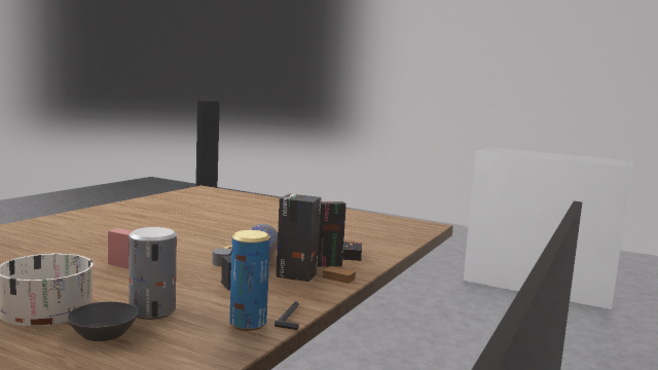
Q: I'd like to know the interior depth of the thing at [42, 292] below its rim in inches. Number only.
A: 2.4
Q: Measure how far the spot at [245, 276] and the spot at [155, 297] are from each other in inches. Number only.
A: 5.5
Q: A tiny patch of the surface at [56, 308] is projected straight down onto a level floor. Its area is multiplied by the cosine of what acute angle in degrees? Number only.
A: 88
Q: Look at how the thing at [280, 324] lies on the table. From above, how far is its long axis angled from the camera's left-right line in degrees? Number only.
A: 75
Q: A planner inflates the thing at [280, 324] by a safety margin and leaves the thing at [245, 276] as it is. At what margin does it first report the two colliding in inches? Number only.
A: 0.5
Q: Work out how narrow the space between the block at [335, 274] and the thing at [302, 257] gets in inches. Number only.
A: 0.6
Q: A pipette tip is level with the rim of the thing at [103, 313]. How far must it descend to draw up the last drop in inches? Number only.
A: 0.9
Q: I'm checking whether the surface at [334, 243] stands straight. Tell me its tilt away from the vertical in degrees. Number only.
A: 0
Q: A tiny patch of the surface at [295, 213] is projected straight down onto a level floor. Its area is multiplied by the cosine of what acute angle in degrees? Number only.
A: 90
